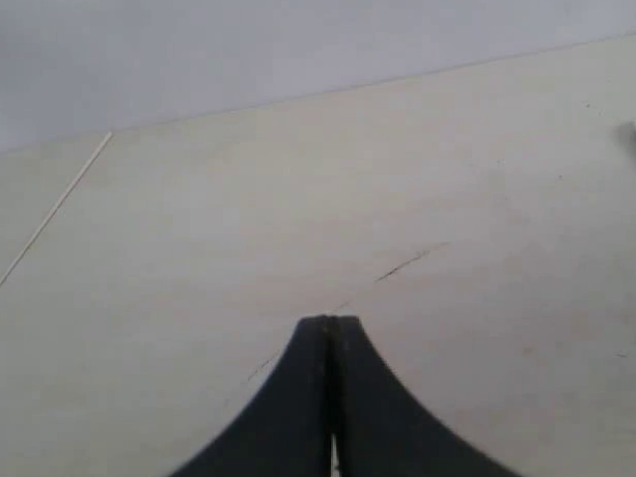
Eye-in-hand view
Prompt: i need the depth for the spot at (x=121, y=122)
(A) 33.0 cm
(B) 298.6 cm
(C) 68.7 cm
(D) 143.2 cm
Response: C

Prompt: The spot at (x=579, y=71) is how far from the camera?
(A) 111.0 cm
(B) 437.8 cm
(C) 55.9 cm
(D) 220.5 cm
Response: C

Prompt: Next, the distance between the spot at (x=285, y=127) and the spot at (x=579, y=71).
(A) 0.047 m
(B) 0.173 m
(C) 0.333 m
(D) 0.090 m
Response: C

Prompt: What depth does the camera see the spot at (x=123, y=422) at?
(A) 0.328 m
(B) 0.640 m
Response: A

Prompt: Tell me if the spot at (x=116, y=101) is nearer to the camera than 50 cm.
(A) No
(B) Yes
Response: A

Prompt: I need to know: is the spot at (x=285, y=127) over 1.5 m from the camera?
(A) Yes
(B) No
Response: B

